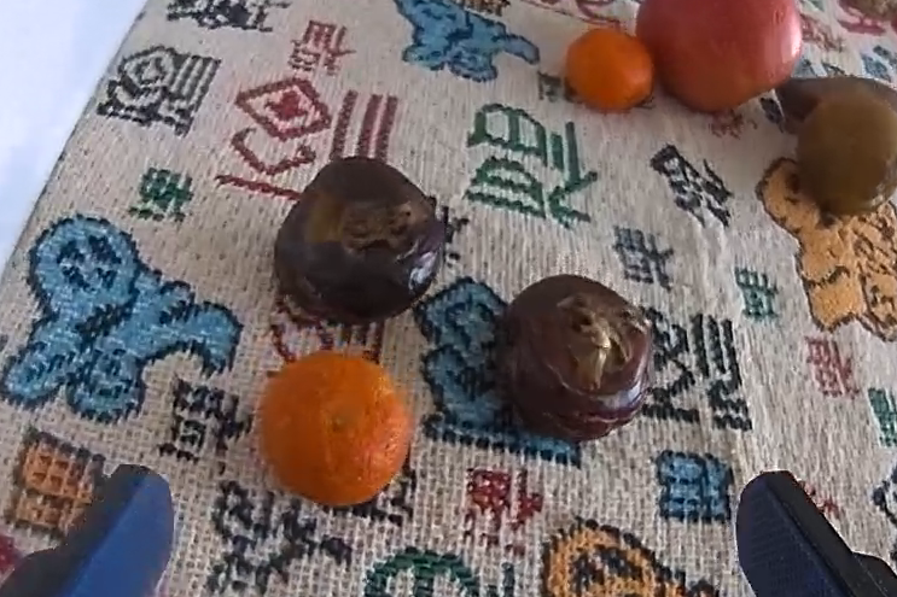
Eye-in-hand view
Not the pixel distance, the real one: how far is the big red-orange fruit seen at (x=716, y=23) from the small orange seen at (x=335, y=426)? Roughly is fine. About 21 centimeters apart.
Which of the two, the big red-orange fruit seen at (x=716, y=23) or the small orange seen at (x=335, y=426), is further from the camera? The big red-orange fruit.
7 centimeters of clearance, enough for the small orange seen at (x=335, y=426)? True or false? True.
